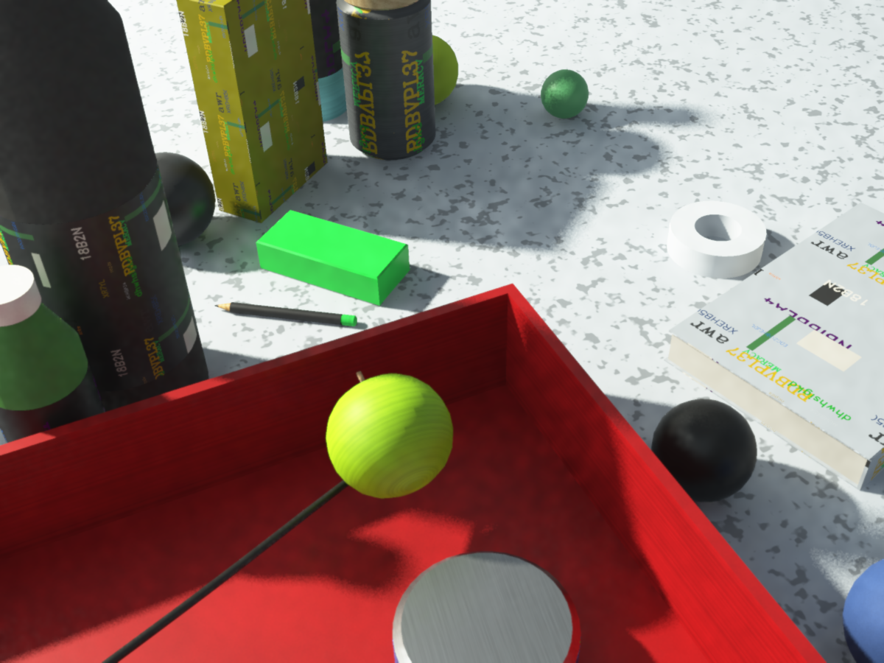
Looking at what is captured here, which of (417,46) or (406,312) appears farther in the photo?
(417,46)

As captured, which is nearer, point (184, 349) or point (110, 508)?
point (110, 508)

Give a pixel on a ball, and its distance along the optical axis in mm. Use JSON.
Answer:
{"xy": [706, 448], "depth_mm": 526}

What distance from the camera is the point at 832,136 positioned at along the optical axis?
32.90 inches

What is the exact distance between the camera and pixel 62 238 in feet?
1.671

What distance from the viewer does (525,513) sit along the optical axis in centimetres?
55.4

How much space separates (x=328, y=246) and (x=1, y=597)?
30.0 centimetres

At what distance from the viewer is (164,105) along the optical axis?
0.902m

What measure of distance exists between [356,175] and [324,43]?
114 millimetres

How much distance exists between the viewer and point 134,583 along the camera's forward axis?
528 mm

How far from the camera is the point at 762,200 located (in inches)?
30.36

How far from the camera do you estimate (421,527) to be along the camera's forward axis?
55.0 centimetres

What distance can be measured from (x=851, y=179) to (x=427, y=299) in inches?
13.72

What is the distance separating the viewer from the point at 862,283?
657 millimetres

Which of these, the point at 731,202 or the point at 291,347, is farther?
the point at 731,202

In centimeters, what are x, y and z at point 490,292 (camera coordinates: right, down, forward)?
(2.8, -2.2, 58.1)

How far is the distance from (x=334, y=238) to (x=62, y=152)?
9.88 inches

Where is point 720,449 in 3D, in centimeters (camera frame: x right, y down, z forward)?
(14.1, 6.0, 52.5)
